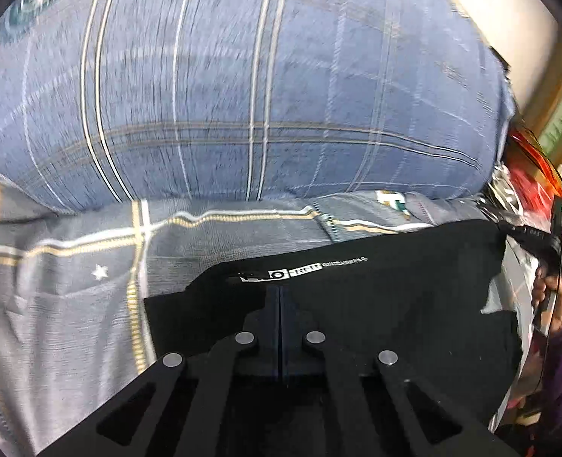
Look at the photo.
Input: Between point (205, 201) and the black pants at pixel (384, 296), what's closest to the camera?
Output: the black pants at pixel (384, 296)
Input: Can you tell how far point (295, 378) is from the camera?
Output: 6.6cm
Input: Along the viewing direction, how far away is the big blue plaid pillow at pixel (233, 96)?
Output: 18.2cm
